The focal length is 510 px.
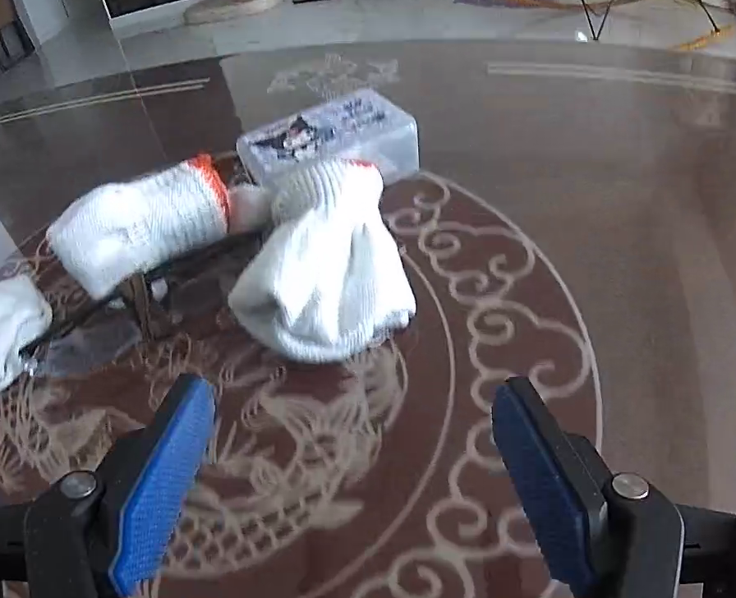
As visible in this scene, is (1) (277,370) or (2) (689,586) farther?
(1) (277,370)

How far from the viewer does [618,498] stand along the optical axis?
7.2 cm

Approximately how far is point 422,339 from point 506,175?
117 mm

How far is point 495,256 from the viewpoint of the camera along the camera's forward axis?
8.84 inches

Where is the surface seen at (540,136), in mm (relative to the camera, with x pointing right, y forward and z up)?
(106, 283, 96)

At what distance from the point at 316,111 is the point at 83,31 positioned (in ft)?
14.031

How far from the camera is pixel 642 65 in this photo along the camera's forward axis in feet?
1.098

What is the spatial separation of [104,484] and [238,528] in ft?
0.315

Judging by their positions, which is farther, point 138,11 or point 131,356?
point 138,11

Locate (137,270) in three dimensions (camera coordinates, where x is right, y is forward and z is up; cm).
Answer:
(-10.4, 21.2, 1.1)

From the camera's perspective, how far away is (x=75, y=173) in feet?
1.151

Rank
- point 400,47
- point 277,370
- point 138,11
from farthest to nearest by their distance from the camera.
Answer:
point 138,11 > point 400,47 > point 277,370

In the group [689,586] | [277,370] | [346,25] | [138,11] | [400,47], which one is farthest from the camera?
[138,11]

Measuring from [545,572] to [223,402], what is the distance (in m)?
0.135

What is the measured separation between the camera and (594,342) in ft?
0.612

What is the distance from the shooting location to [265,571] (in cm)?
14.7

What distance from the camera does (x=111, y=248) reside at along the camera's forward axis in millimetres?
205

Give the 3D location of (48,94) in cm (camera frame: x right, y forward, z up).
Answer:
(-42.2, 52.9, 26.1)

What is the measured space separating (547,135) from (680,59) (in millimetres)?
195

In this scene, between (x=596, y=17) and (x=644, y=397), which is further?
(x=596, y=17)

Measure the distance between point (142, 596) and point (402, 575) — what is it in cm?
9.0

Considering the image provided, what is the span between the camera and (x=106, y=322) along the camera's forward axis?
23.3 centimetres

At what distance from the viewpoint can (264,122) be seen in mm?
346
